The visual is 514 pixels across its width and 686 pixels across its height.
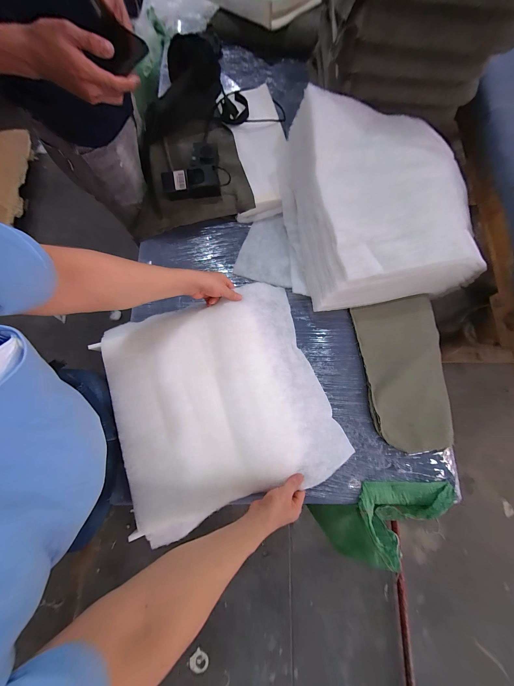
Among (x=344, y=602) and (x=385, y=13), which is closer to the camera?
(x=385, y=13)

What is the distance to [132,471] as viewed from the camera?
49.8 cm

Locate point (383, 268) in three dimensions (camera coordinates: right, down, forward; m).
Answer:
(0.313, -0.184, 0.554)

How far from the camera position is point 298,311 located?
66.6 cm

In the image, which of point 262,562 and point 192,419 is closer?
point 192,419

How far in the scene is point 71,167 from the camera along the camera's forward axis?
0.607 metres

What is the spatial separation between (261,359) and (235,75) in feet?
3.633

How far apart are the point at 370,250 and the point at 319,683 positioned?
5.570 feet

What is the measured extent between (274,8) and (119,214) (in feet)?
2.786

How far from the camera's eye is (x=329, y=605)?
1044 mm

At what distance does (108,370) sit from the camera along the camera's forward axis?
537 millimetres

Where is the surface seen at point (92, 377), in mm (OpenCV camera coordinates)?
(-399, 83, 540)

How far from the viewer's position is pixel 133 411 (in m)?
0.527

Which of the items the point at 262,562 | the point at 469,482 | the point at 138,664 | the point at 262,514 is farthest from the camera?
the point at 469,482

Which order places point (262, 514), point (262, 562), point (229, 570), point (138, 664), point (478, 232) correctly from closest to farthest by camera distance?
1. point (138, 664)
2. point (229, 570)
3. point (262, 514)
4. point (478, 232)
5. point (262, 562)

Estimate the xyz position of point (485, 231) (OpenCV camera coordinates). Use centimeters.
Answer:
(72.5, -35.4, 70.7)

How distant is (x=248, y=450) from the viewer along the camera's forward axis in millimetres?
509

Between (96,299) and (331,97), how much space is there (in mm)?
738

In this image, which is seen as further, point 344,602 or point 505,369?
point 505,369

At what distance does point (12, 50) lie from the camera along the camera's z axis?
0.343 m

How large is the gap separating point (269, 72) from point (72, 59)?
0.860 meters

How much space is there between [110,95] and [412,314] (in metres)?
0.831

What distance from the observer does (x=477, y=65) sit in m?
0.572
